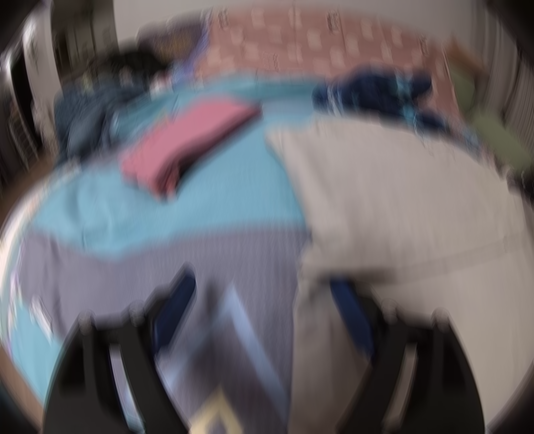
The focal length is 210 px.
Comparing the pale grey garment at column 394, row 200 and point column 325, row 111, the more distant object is point column 325, row 111.
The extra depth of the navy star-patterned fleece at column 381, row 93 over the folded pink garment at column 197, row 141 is 3.8 centimetres.
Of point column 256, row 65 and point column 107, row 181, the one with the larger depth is point column 256, row 65.
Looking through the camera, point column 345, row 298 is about 9.0 centimetres away.
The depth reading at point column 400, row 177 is 17.3 centimetres.
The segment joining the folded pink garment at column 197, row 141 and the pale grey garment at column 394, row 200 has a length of 23.5 centimetres.
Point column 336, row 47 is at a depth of 71.5 centimetres.
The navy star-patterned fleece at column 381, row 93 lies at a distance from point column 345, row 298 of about 36.9 centimetres.
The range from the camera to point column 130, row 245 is 20.9 centimetres.
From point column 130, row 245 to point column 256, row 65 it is 77.5 centimetres.
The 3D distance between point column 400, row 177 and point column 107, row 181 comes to 52.7 centimetres.
